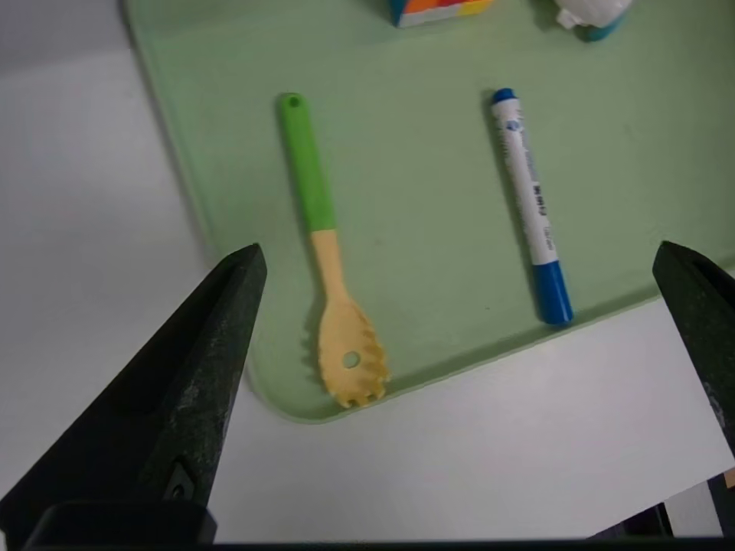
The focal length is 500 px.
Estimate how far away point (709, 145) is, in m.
0.338
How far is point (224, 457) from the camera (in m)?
0.275
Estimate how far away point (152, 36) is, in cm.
26.1
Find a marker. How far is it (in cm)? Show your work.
Location: (551, 291)
Edges: (500, 90), (559, 324)
Span in pixels = √((559 − 500)² + (324 − 90)²) = 241 px
Actual span ≈ 14.5 cm
Distance = focal length × actual span / span in pixels = 500 × 14.5 / 241 = 30.1 cm
